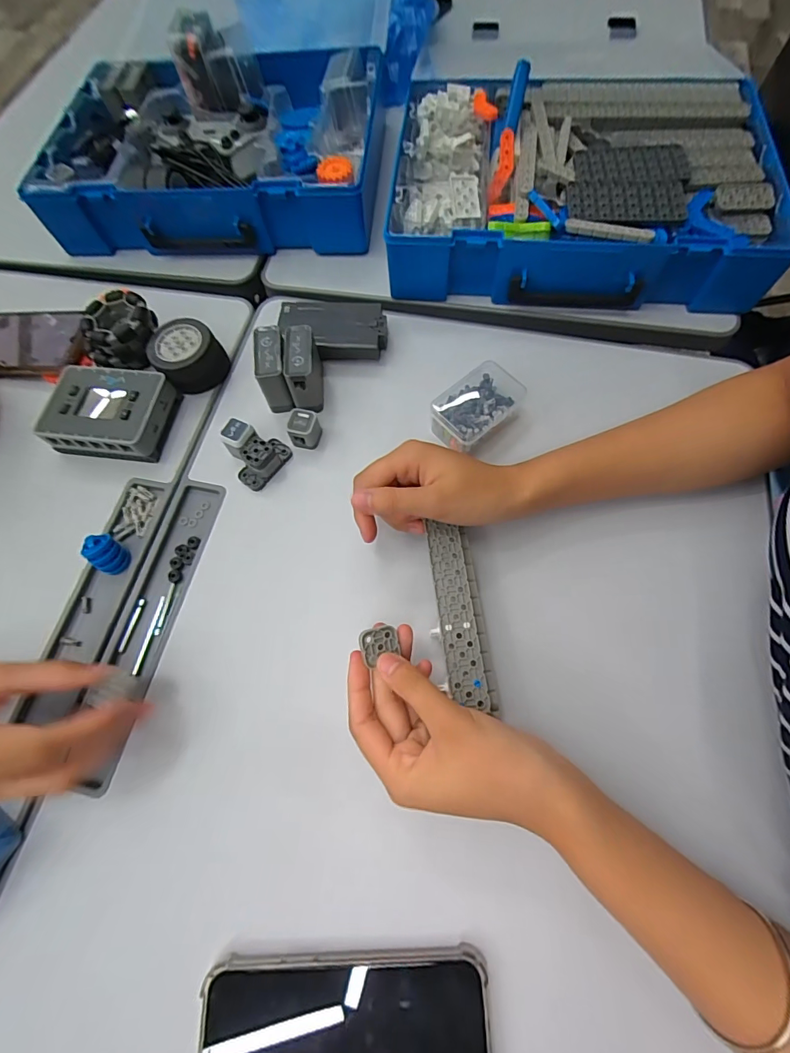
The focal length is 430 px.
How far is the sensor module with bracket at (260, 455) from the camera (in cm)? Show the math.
Edges: (222, 429), (276, 474)
True span ≈ 6.1 cm
Apparent span = sqrt((276 - 222)^2 + (474 - 429)^2) = 70 px
Distance from the camera = focal length * true span / apparent span = 430 * 6.1 / 70 = 37.5 cm
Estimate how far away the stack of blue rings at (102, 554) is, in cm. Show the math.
Edges: (81, 554), (131, 554)
True span ≈ 4.1 cm
Apparent span = 131 - 81 = 50 px
Distance from the camera = focal length * true span / apparent span = 430 * 4.1 / 50 = 35.3 cm
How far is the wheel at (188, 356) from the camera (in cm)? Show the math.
Edges: (160, 326), (219, 385)
True span ≈ 7.9 cm
Apparent span = sqrt((219 - 160)^2 + (385 - 326)^2) = 83 px
Distance from the camera = focal length * true span / apparent span = 430 * 7.9 / 83 = 40.9 cm
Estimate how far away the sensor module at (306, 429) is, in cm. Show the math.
Edges: (304, 409), (304, 449)
True span ≈ 3.5 cm
Apparent span = 449 - 409 = 40 px
Distance from the camera = focal length * true span / apparent span = 430 * 3.5 / 40 = 37.6 cm
